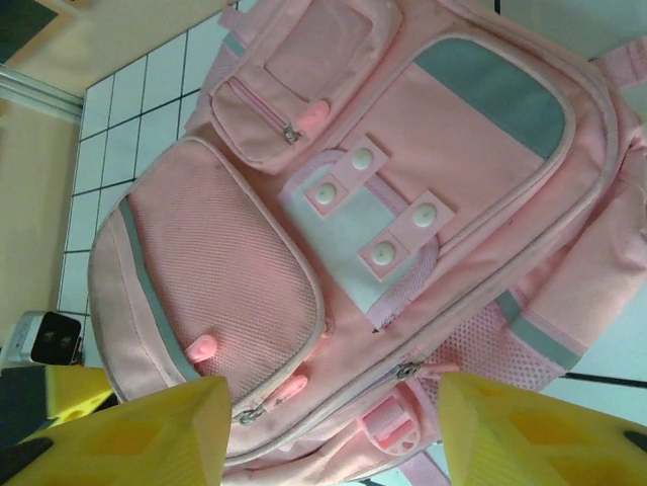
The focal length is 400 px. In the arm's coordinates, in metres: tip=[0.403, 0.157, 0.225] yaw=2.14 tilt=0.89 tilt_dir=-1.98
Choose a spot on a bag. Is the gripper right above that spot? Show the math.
Bag: pixel (384, 203)
Where the gripper would land: (498, 362)
Gap right in the image ≈ -0.049 m
Gap up in the image ≈ 0.098 m
Image right, in the arm's axes = (cos(yaw), sin(yaw)) = (cos(2.14), sin(2.14)) = (-0.539, 0.842)
Image up, in the arm's axes = (-sin(yaw), cos(yaw)) = (-0.842, -0.539)
Move = gap right × image right + gap up × image up = -0.049 × (-0.539, 0.842) + 0.098 × (-0.842, -0.539) = (-0.056, -0.094) m
Goal = tip + move = (0.403, 0.157) + (-0.056, -0.094) = (0.347, 0.063) m
Distance to move = √((-0.056)² + (-0.094)²) = 0.109 m
Lined up (within 0.02 m)? 0.109 ≥ 0.02, so no
